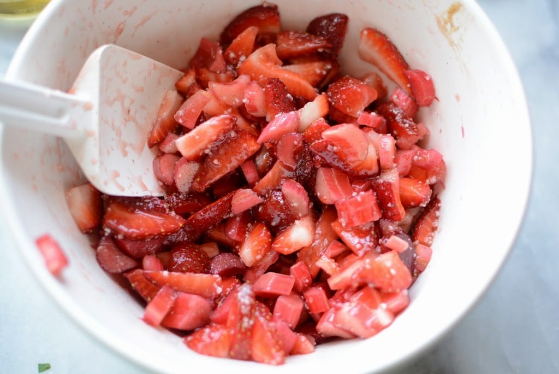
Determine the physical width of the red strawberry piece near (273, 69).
1.2 centimetres.
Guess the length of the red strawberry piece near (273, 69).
3.3 centimetres.
